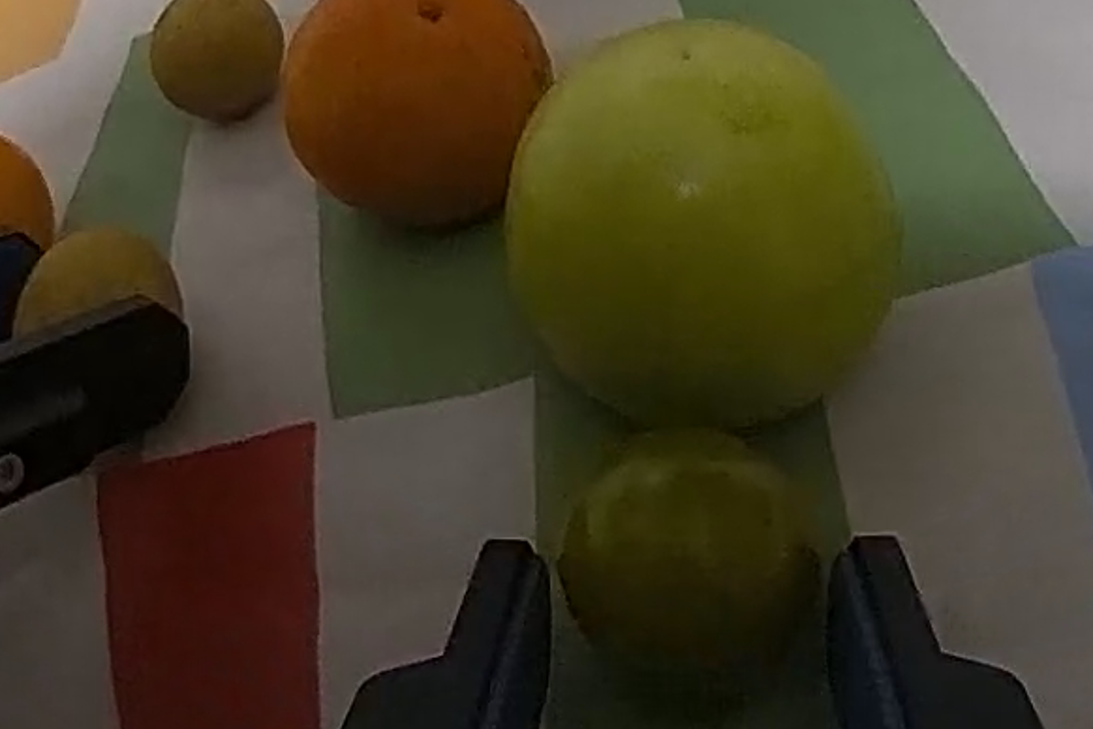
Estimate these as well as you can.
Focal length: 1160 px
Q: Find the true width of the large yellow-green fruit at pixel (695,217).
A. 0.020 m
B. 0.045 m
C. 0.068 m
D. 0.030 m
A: B
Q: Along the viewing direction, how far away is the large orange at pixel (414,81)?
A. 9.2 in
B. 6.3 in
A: B
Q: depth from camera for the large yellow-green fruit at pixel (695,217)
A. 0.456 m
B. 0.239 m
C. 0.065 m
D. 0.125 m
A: D
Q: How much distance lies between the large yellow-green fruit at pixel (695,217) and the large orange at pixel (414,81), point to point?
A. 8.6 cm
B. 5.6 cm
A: B
